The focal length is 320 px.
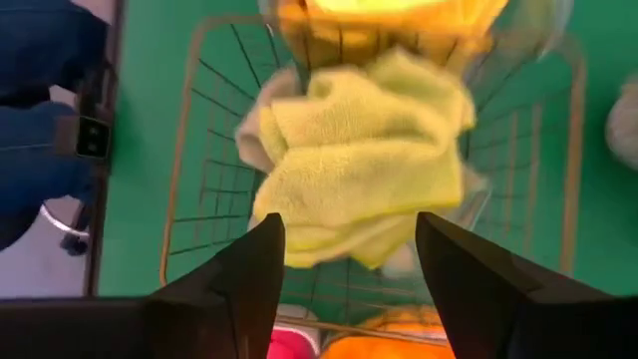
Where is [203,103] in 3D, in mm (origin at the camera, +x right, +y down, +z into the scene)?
(-133, -90, 376)

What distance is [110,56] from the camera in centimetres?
39.0

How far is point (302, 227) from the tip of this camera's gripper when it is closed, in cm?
11.7

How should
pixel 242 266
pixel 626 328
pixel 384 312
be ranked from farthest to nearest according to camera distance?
pixel 384 312 > pixel 242 266 > pixel 626 328

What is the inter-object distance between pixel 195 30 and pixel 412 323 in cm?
40.0

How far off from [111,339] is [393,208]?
0.208m

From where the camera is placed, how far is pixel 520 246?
13.18 inches

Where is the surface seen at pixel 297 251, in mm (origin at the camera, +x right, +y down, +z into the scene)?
(-15, 52, 236)

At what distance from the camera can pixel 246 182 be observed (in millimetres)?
359

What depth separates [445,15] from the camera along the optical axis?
236 mm

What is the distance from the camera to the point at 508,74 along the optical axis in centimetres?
34.7

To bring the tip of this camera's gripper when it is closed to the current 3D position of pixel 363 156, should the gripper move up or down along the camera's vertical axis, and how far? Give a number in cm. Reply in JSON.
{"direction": "up", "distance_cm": 3.4}

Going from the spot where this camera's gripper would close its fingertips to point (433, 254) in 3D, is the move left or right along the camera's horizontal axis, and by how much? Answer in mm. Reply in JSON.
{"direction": "right", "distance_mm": 23}

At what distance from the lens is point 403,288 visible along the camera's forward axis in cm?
34.0

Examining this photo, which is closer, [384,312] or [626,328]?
[626,328]

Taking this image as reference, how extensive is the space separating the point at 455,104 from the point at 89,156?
36.0 cm

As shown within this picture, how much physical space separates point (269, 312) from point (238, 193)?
0.283 m

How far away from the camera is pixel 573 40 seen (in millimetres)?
345

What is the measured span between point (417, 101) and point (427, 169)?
5.0cm

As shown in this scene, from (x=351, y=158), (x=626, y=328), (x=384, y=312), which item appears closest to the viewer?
(x=626, y=328)

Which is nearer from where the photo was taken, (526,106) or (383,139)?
(383,139)

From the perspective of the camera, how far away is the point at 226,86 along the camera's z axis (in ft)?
1.230

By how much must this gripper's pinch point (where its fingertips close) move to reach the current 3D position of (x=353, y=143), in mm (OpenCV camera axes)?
(13, -43, 103)

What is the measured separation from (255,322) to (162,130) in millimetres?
357

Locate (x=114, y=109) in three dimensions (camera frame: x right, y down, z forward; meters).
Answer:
(-0.245, -0.085, 0.386)

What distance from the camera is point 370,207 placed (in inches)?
8.65
